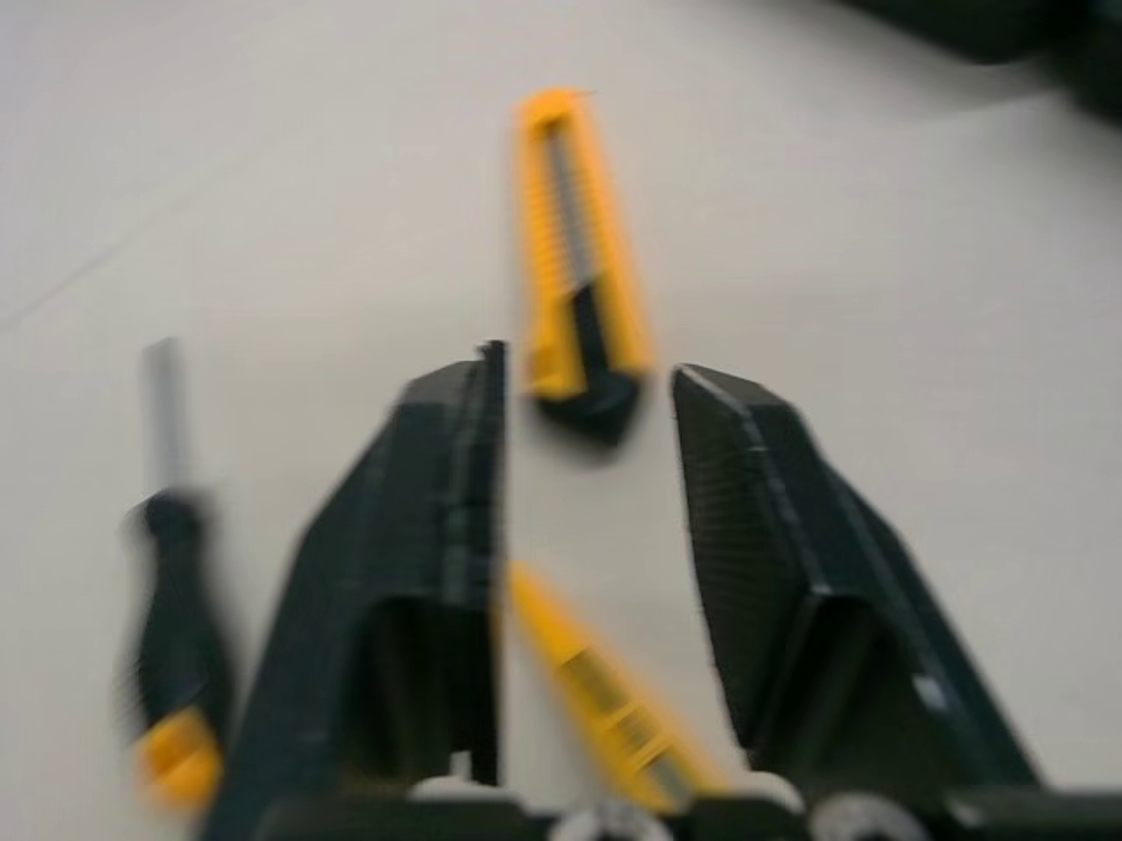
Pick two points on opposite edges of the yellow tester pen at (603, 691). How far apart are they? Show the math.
Real span ≈ 1.5 cm
Opposite edges: (573, 719), (623, 673)
Span in the image = sqrt((623 - 573)^2 + (719 - 673)^2) = 68 px
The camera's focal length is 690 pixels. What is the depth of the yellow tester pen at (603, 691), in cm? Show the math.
Depth = focal length * real span / span in the image = 690 * 1.5 / 68 = 15.2 cm
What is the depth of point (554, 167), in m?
0.245
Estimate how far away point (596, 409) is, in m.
0.186
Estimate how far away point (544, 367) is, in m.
0.201
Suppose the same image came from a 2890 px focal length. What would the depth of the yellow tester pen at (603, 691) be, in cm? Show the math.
Depth = focal length * real span / span in the image = 2890 * 1.5 / 68 = 63.8 cm
